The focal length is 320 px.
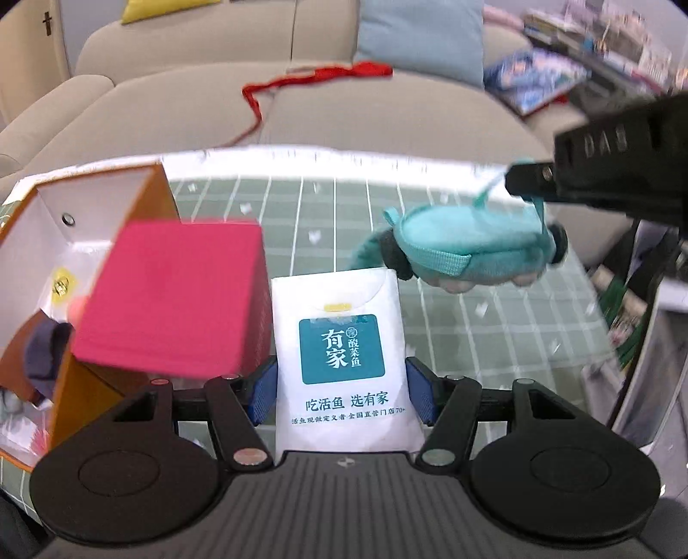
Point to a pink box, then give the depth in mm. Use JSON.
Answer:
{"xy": [172, 297], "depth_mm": 173}

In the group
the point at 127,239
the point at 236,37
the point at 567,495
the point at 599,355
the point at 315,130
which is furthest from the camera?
the point at 236,37

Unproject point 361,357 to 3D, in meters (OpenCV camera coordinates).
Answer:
(0.007, 0.029, 0.128)

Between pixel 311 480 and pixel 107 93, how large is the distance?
50.23 inches

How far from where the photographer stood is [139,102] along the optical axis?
630 millimetres

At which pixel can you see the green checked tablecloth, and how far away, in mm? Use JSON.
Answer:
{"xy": [344, 207], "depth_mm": 409}

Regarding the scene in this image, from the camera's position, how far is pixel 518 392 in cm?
7.9

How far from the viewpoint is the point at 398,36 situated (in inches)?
29.14

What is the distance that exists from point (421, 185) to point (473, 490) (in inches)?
18.19

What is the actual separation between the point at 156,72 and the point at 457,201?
3.744ft

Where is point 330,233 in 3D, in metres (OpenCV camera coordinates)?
(-0.018, -0.063, 0.378)

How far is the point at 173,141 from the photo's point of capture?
0.508m

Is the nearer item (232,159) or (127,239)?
(127,239)

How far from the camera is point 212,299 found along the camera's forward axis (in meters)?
0.176

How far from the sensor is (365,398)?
0.403 feet

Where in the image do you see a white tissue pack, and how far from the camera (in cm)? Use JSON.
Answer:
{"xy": [344, 344], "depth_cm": 13.0}

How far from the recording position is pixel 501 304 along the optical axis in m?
0.338

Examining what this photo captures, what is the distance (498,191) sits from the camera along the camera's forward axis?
0.479 metres

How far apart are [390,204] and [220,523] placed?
1.372 feet

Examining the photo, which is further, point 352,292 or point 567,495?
point 352,292

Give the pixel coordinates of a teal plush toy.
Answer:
(465,250)

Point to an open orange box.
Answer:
[56,207]
